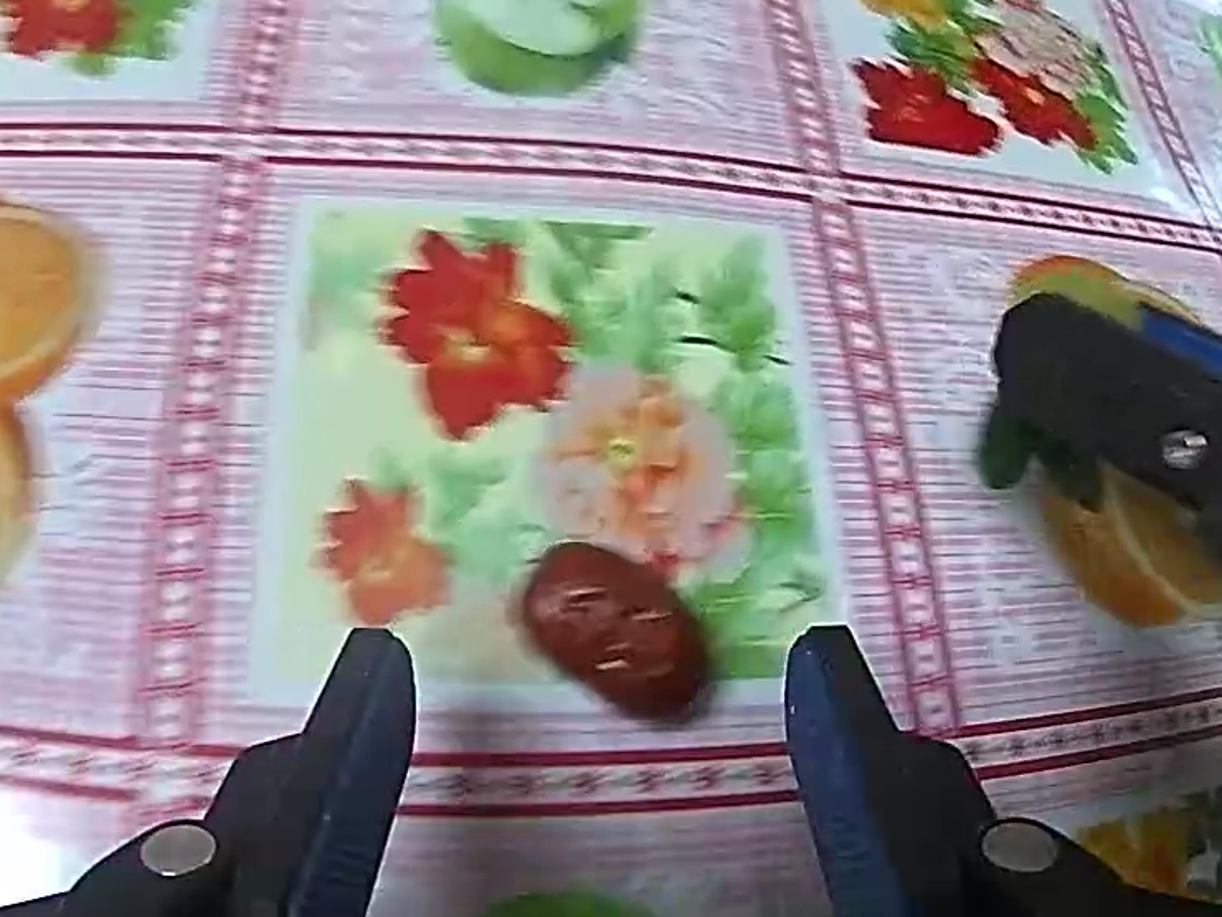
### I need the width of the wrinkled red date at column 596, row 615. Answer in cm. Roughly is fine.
~2 cm

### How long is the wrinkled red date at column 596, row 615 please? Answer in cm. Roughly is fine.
~3 cm

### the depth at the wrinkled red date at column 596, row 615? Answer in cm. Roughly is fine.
~14 cm

